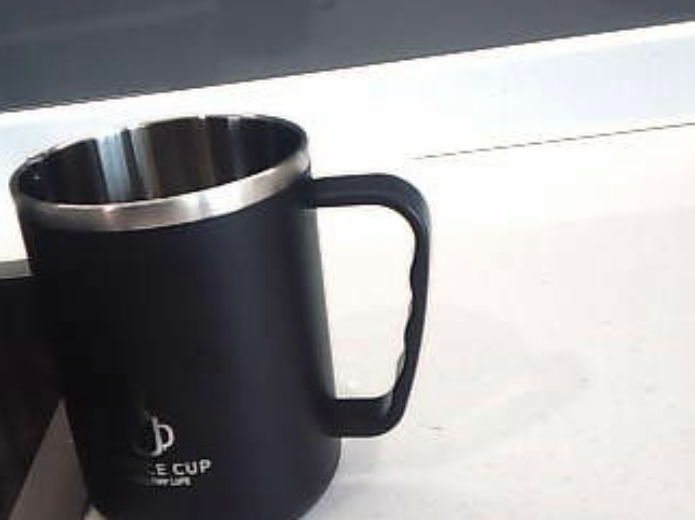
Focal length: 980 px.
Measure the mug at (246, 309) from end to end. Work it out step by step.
Actual size ≈ 12.7 cm
Opposite edges: (198, 116), (299, 518)
Size in the image = √((299 − 198)² + (518 − 116)²) = 414 px
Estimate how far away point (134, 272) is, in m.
0.24
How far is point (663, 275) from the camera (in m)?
0.41
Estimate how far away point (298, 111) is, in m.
0.59
